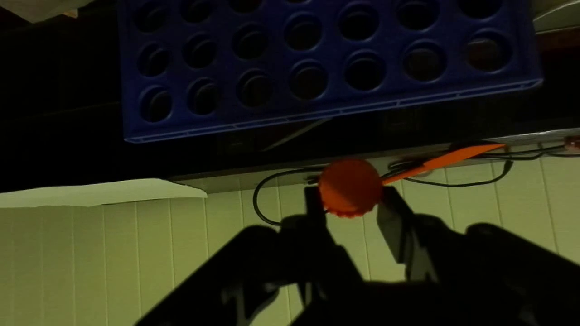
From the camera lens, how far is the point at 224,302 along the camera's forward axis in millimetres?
90

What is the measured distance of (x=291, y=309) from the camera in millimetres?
653

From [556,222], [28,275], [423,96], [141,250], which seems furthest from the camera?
[28,275]

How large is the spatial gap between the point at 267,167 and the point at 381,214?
242mm

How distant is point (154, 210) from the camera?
0.74 m

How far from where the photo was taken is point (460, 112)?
1.178ft

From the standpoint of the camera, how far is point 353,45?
0.20m

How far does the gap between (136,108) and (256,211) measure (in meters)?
0.46

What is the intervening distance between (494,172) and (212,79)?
0.57 metres

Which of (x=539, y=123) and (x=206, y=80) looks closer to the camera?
(x=206, y=80)

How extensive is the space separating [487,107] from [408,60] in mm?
209

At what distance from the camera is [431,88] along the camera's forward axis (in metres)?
0.19

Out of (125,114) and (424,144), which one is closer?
(125,114)

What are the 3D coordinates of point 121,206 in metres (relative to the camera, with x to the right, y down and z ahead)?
(-0.387, 0.094, 0.756)

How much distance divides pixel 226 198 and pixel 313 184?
18.9 cm

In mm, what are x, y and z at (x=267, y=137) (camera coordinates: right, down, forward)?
(-28, -32, 377)

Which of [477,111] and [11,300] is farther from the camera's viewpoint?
[11,300]

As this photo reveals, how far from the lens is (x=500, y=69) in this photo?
0.606ft

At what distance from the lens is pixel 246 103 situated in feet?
0.70

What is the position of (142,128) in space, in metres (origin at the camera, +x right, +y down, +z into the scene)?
(-0.099, -0.025, 0.221)

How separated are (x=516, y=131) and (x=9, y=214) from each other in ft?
3.44

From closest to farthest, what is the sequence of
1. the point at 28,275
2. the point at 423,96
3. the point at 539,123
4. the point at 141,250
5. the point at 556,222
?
the point at 423,96
the point at 539,123
the point at 556,222
the point at 141,250
the point at 28,275

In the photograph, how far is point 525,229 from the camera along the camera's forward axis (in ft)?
1.92
